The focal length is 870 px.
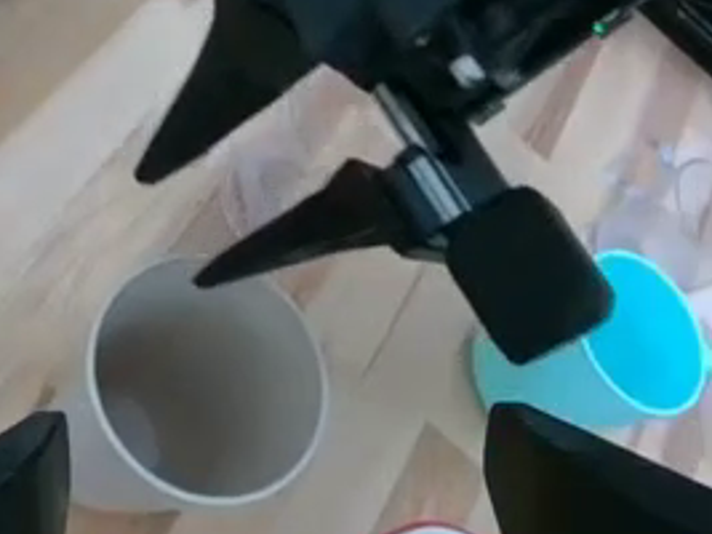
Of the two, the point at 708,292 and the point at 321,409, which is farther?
the point at 708,292

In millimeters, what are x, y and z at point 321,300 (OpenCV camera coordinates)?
(-21, 18, 476)

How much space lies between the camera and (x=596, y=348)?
511 millimetres

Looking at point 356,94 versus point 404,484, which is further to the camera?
point 356,94

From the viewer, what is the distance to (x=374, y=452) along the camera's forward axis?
1.500ft

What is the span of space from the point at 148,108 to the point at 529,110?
0.29 meters

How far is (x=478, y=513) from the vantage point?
47.9 cm

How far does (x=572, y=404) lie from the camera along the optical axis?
0.46m

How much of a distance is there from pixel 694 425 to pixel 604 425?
0.17m

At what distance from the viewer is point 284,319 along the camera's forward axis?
30.8cm

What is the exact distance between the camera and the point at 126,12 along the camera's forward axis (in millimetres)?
480

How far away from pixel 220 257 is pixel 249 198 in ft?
0.68

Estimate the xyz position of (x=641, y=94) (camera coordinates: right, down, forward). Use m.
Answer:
(0.214, -0.132, 0.723)

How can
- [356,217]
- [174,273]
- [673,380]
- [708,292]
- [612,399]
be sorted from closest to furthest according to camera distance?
1. [356,217]
2. [174,273]
3. [612,399]
4. [673,380]
5. [708,292]

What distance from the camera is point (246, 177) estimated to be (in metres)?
0.48

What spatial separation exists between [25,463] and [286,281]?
386 mm

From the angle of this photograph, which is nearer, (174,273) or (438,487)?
(174,273)

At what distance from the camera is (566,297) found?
0.22m

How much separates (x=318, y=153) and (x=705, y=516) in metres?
0.45

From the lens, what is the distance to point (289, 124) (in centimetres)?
51.3

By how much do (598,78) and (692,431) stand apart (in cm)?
27.0

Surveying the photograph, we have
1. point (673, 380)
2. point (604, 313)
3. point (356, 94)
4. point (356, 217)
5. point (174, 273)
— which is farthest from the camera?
point (356, 94)

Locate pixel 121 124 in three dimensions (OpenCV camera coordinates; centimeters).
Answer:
(-12.5, -7.6, 44.8)
